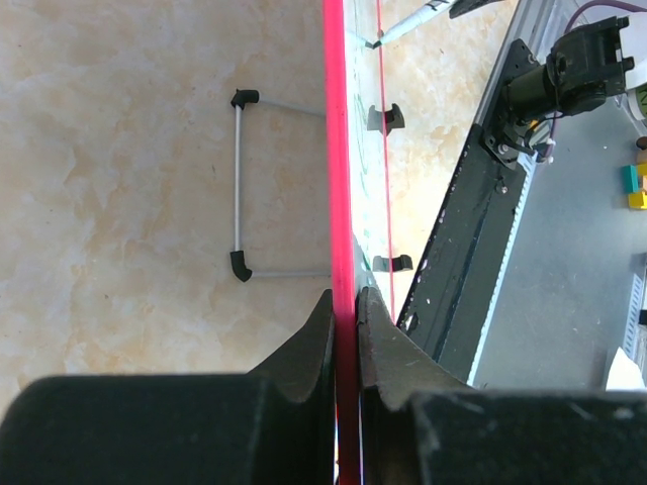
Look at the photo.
The z-distance from the camera to the spot at (66, 239) is 29.1 cm.
The z-distance from the camera to the spot at (296, 185) is 39.0 cm.
The z-distance from the camera to the spot at (83, 305) is 29.3 cm.
The z-distance from the camera to the spot at (503, 352) is 52.6 cm.
The z-distance from the camera to the spot at (390, 49) is 47.6 cm.
The z-distance from the camera to the spot at (509, 117) is 56.5 cm.
